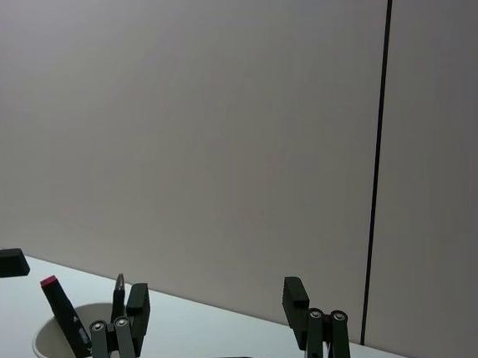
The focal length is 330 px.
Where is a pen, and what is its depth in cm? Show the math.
Pixel: (60, 315)
Endpoints: (57, 322), (76, 312)
Size in the image = sqrt((76 - 57)**2 + (322 - 312)**2) = 21 px
Real size ~ 1.9 cm
Depth = focal length * real size / size in the image = 330 * 1.9 / 21 = 29.9 cm
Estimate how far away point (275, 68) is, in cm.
39.3
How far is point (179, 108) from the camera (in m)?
0.47
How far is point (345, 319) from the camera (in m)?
0.14
